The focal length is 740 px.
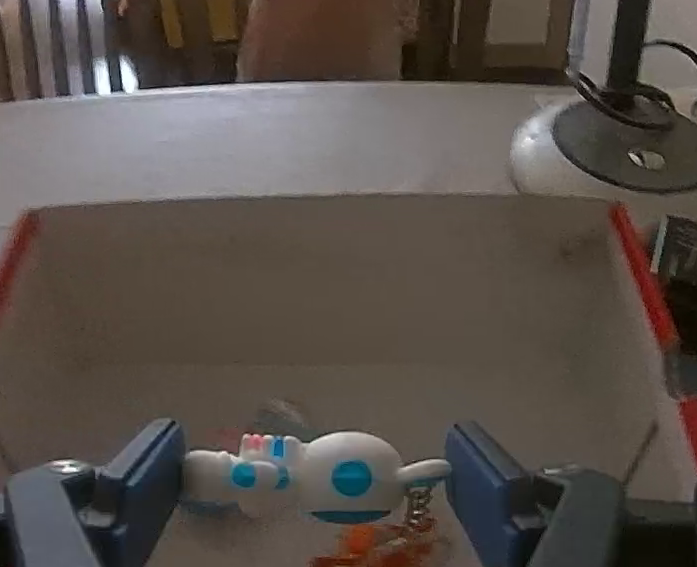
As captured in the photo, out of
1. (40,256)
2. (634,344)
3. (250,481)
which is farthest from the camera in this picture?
(40,256)

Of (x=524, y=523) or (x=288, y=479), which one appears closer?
(x=524, y=523)

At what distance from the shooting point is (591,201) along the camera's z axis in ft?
1.037

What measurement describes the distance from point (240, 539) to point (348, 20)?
0.811 metres

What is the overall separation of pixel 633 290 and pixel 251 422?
0.612 feet

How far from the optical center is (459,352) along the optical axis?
377mm

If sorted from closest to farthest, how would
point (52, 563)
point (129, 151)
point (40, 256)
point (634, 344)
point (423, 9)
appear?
point (52, 563) → point (634, 344) → point (40, 256) → point (129, 151) → point (423, 9)

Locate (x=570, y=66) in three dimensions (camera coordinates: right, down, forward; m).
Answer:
(0.701, -0.676, 2.206)

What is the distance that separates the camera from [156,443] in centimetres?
11.8

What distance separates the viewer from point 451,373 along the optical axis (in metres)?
0.375

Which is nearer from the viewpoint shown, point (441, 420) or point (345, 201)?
point (345, 201)

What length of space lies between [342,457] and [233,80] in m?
1.015

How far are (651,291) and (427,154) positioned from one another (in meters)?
0.279

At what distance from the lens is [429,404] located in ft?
1.185

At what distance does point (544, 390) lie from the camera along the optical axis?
364mm

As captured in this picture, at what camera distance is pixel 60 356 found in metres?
0.344

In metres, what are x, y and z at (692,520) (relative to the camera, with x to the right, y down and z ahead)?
(0.043, 0.030, 0.084)

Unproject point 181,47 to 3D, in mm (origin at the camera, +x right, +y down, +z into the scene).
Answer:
(-230, -326, 979)

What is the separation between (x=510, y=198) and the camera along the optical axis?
0.318m

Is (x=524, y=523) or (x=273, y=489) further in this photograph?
(x=273, y=489)

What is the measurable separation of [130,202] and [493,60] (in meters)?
2.068

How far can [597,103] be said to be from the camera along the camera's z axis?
50.6 cm

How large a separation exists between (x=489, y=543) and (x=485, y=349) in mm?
276
